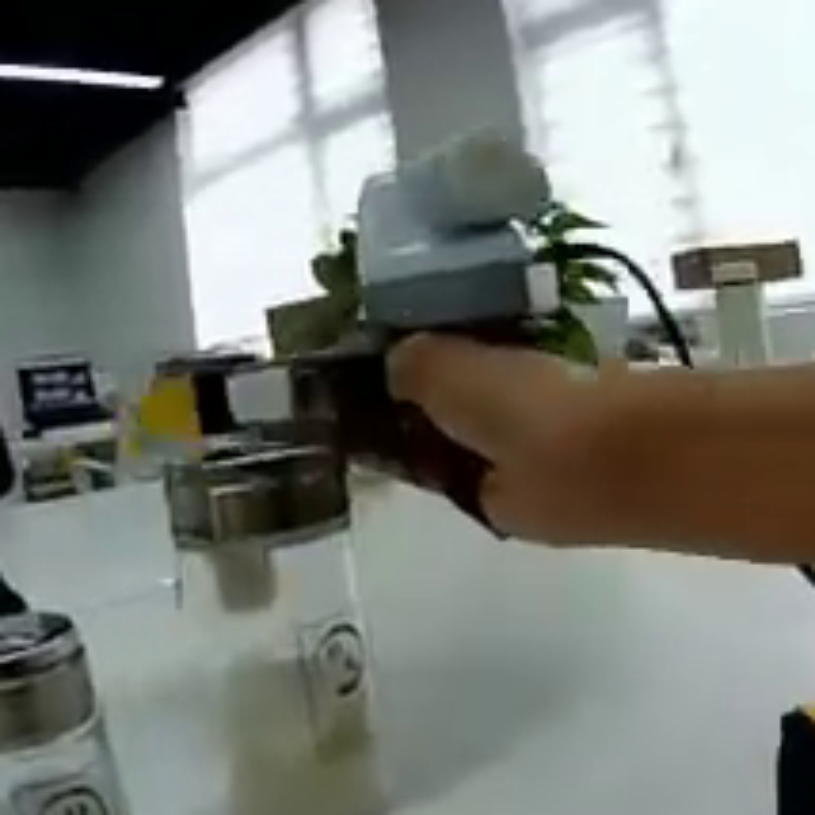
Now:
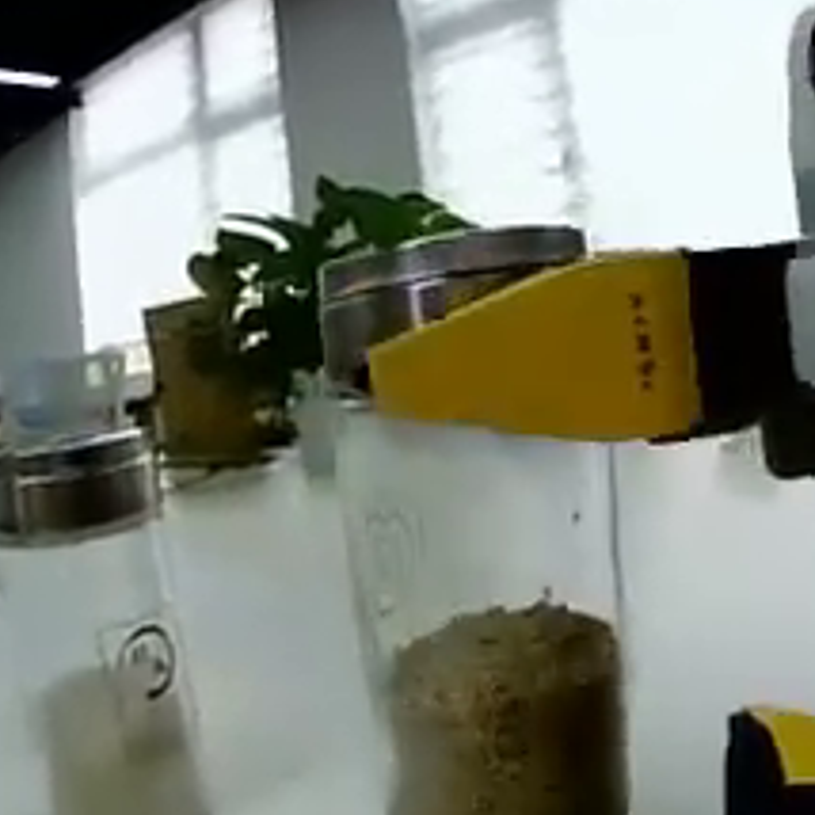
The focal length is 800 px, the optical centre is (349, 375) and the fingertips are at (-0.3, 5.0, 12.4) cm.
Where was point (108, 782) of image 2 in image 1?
[296, 774]
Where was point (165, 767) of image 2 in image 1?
[353, 759]
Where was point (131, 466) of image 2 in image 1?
[325, 476]
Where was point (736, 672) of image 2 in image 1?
out of view
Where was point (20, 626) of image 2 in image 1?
[210, 626]
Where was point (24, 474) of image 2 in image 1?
[217, 483]
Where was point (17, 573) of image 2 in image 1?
[207, 575]
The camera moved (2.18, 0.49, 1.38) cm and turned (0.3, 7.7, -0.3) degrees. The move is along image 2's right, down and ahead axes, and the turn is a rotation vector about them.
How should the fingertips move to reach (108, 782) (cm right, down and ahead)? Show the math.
In image 1: (296, 774)
Lens distortion: too large to triangulate
Estimated depth ≈ 20.0 cm
Right of the camera ≈ -6.9 cm
Down from the camera ≈ 11.6 cm
From the fingertips = (right, down, depth) − fingertips = (-6.9, 11.6, 20.0) − (-0.3, 5.0, 12.4) = (-6.6, 6.6, 7.6) cm
Is that point where the fingertips would close? no
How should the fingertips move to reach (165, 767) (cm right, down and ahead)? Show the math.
In image 1: (353, 759)
Lens distortion: too large to triangulate
Estimated depth ≈ 20.7 cm
Right of the camera ≈ -5.3 cm
Down from the camera ≈ 11.3 cm
From the fingertips = (right, down, depth) − fingertips = (-5.3, 11.3, 20.7) − (-0.3, 5.0, 12.4) = (-5.0, 6.3, 8.3) cm
Is that point where the fingertips would close? no
